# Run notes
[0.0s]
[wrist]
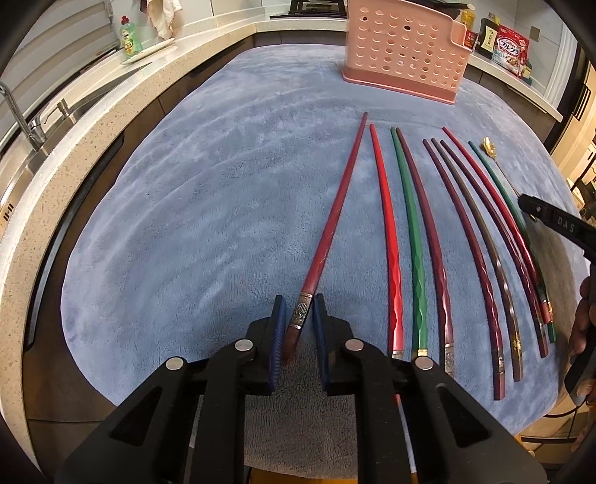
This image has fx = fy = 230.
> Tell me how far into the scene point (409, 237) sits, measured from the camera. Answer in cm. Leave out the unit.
14.2
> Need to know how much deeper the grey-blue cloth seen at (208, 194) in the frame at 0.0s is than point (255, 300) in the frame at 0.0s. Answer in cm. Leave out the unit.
3.7
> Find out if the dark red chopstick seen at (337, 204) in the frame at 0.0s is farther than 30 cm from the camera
No.
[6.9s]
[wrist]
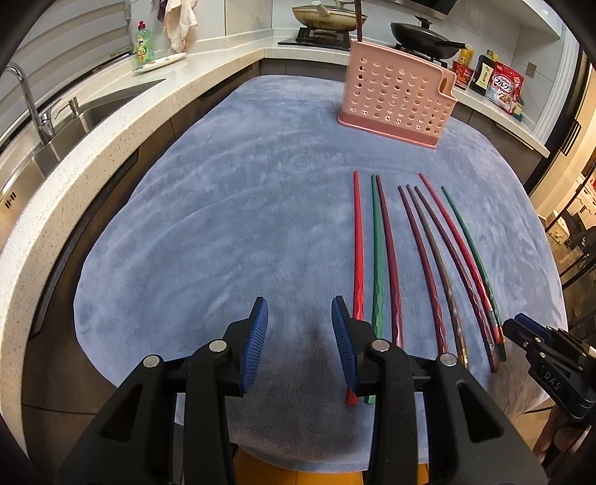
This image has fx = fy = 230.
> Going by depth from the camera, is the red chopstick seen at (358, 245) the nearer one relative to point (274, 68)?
Yes.
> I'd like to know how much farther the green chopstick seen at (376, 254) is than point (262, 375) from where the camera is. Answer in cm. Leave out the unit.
5.8
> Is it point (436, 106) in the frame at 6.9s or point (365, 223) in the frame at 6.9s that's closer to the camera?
point (365, 223) in the frame at 6.9s
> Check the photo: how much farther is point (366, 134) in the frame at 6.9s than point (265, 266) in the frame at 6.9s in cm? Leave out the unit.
13.8
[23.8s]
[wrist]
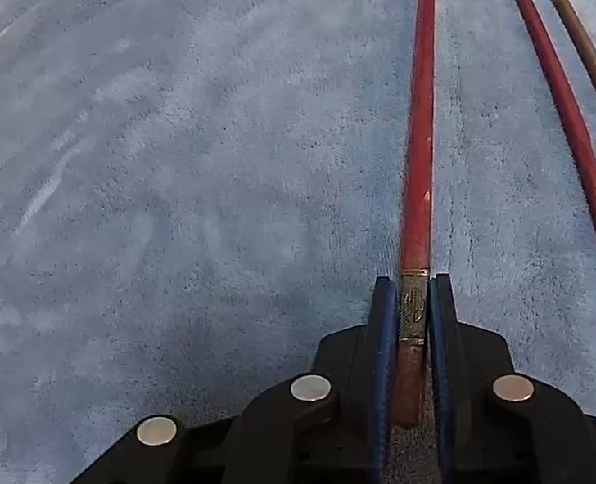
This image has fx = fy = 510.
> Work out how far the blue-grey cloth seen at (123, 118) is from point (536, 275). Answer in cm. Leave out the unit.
14.5
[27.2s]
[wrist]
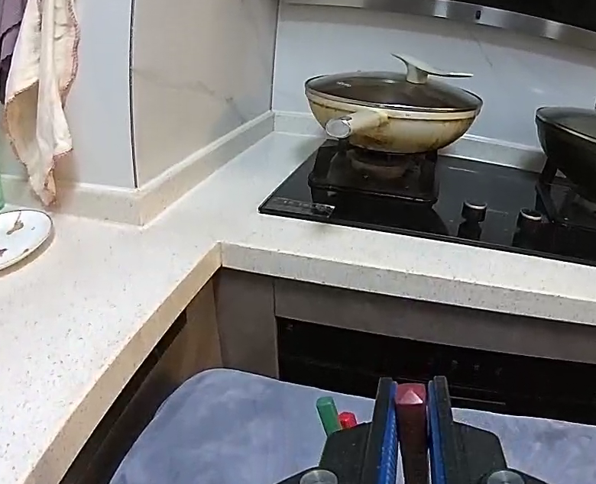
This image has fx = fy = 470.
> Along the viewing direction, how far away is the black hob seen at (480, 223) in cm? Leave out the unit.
72.1
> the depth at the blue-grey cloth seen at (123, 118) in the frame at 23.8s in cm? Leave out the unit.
16.7
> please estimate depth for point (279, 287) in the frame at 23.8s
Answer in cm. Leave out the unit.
14.2
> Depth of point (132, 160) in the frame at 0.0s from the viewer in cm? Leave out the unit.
19.5
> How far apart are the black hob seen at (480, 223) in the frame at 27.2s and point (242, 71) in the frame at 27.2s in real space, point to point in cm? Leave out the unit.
59.3
